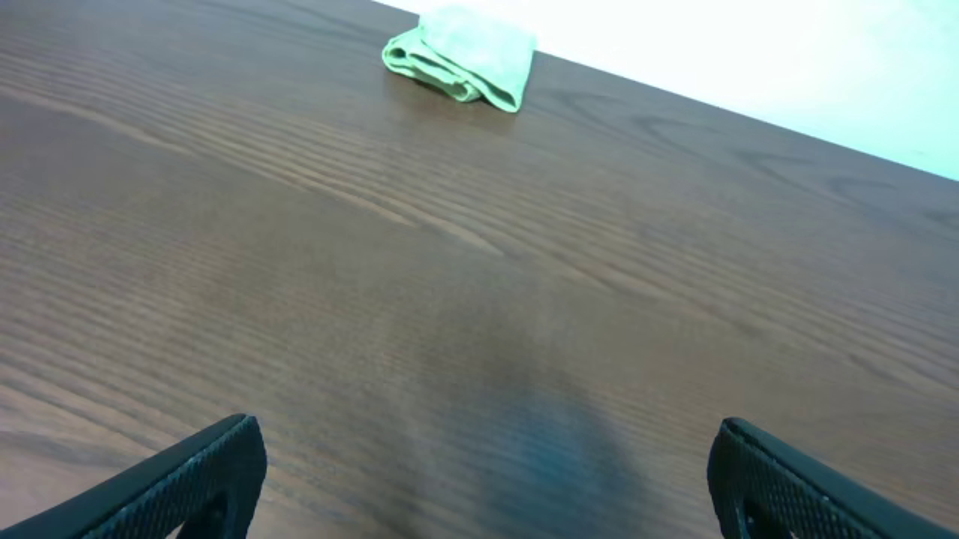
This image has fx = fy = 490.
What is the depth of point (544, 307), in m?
0.30
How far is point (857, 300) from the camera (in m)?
0.36
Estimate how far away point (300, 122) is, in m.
0.38
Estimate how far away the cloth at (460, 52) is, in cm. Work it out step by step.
Actual span ≈ 11.8 cm
Endpoints: (407, 31), (527, 79)
Apparent span = √((527 − 407)² + (79 − 31)²) = 129 px
Distance from the camera = focal length × actual span ÷ apparent span = 490 × 11.8 ÷ 129 = 44.8 cm
